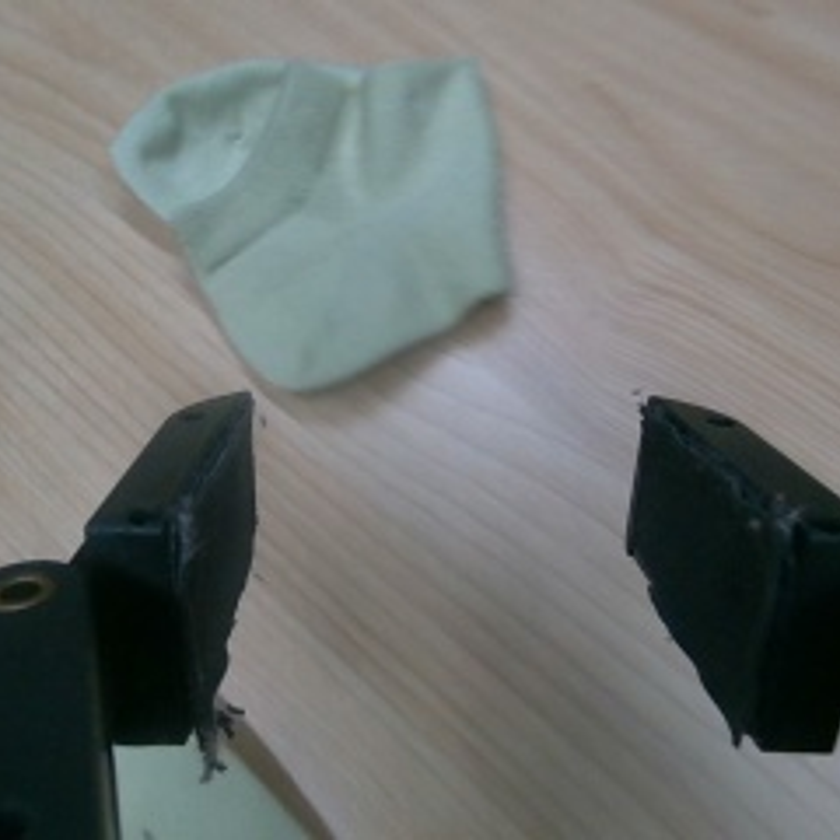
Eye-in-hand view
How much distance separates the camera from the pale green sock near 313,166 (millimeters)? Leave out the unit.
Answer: 211
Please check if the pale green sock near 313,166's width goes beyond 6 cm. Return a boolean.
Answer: True
